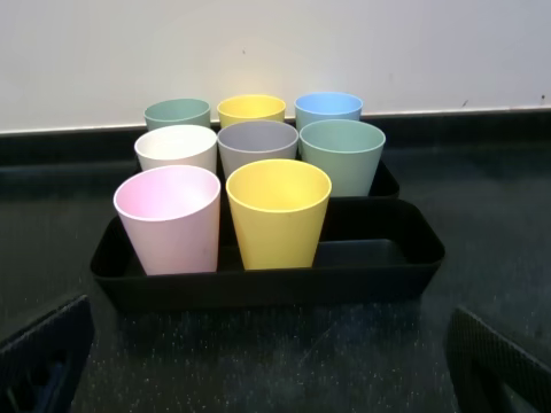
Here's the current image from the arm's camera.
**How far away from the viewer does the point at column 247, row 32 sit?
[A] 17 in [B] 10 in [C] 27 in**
[A] 17 in

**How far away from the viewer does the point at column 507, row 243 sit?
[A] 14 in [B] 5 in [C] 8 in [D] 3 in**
[A] 14 in

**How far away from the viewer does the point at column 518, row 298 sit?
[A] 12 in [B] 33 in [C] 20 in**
[A] 12 in

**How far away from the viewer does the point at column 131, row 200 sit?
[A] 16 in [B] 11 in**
[B] 11 in

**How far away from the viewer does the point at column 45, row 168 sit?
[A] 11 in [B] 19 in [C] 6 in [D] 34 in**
[B] 19 in

